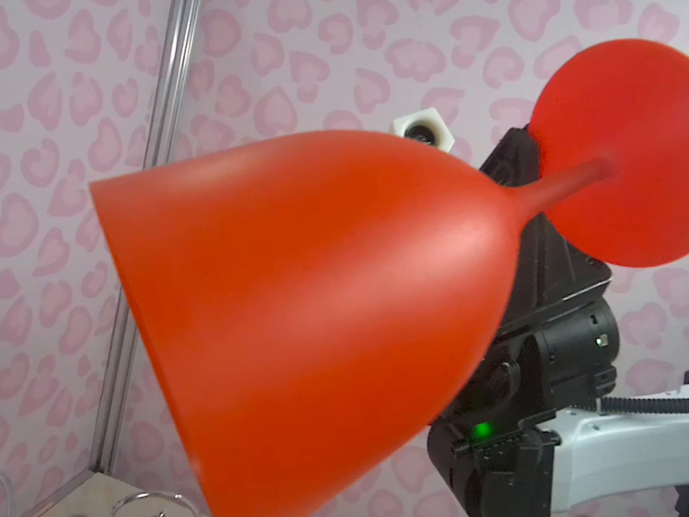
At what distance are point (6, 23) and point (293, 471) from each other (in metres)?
0.620

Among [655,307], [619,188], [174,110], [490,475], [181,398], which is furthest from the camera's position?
[174,110]

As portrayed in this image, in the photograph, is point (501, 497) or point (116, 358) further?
point (116, 358)

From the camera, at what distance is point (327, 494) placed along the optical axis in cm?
10.3

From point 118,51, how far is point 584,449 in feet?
2.363

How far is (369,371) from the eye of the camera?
98 mm

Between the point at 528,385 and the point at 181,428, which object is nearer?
the point at 181,428

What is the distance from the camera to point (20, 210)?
0.587m

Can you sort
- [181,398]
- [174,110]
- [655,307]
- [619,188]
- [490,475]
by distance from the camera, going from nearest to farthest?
[181,398]
[619,188]
[490,475]
[655,307]
[174,110]

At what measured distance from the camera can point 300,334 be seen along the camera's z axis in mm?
91

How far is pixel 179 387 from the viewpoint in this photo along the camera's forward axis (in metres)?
0.080

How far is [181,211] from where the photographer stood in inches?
3.67

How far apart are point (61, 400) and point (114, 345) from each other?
0.393 feet

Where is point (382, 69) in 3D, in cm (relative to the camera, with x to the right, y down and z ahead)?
(5.6, -27.5, 77.7)

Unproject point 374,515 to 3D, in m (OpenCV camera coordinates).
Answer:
(0.047, 0.399, 0.813)

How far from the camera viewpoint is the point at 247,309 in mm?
88

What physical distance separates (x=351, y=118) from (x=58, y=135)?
0.419 meters

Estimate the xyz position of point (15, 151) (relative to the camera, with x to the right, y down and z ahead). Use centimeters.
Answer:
(-38.7, -11.7, 56.1)

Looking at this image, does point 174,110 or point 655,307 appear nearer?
point 655,307

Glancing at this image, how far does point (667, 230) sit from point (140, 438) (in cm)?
90.3

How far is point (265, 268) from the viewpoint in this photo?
9.2cm

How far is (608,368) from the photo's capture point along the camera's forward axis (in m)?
0.331

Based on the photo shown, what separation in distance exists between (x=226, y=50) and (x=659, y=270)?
28.98 inches
